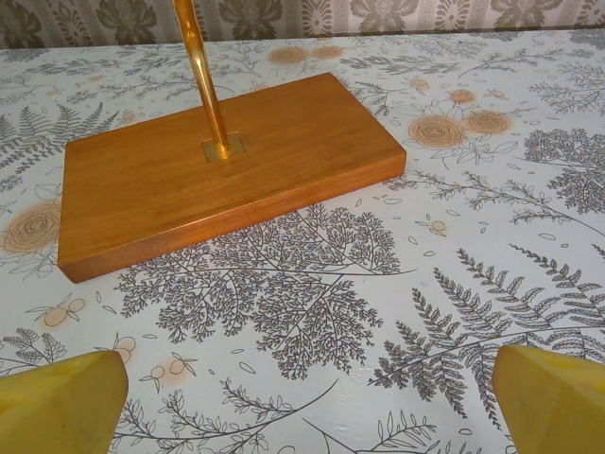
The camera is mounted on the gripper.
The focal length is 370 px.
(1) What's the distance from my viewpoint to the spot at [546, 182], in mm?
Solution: 233 mm or so.
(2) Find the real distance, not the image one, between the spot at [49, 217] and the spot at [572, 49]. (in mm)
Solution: About 460 mm.
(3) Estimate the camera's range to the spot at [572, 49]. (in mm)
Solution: The depth is 342 mm.
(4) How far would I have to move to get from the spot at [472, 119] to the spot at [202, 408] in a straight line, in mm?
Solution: It comes to 265 mm.
